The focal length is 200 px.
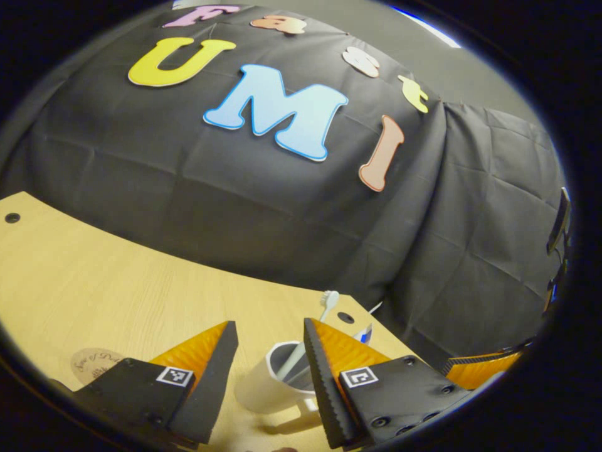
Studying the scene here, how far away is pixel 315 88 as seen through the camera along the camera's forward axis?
0.56 m

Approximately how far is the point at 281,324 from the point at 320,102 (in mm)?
762

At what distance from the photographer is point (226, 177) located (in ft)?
1.78

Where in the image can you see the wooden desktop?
[79,275]

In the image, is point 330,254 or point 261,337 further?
point 330,254

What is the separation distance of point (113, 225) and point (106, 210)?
60mm

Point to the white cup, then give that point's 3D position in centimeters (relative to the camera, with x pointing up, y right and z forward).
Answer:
(273, 379), at (-16.7, -1.9, 13.7)

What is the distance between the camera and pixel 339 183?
0.68 meters

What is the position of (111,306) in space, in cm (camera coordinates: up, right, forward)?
(-14.1, -28.1, 17.5)

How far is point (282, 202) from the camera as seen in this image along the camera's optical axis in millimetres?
626

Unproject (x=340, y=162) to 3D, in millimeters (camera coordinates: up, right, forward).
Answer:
(249, 143, 657)

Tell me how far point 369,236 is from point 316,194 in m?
0.32

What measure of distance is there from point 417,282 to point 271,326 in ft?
2.42

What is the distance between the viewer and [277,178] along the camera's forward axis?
0.60 m

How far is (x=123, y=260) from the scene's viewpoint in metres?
0.29

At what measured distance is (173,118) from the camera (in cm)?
42.7

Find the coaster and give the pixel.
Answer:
[95, 363]

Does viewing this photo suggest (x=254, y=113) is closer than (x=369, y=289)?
Yes

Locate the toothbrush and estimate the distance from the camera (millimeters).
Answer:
(293, 361), 169 millimeters

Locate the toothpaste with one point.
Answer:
(366, 333)

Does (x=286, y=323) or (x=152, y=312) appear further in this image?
(x=286, y=323)

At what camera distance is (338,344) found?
4.08 inches
